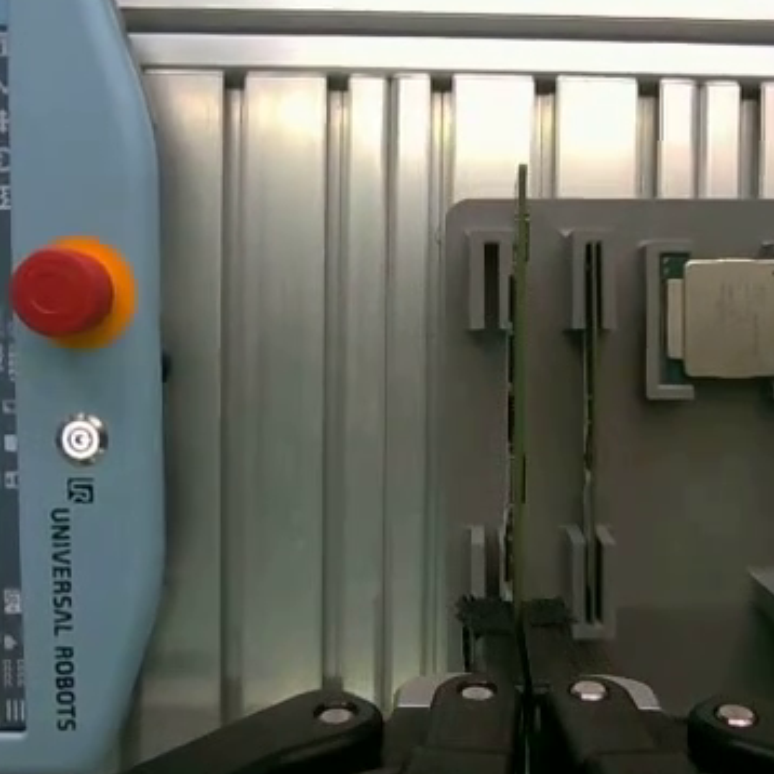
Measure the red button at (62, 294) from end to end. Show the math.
Actual size ≈ 2.7 cm
Endpoints: (62, 249), (62, 336)
Apparent size = 336 - 249 = 87 px
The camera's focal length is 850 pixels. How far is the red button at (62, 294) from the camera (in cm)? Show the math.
Distance from the camera = focal length × actual size / apparent size = 850 × 2.7 / 87 = 26.4 cm
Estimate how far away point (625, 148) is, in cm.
32.8
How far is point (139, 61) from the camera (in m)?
0.323
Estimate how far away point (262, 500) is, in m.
0.330
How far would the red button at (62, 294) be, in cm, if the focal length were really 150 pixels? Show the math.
Distance from the camera = focal length × actual size / apparent size = 150 × 2.7 / 87 = 4.7 cm
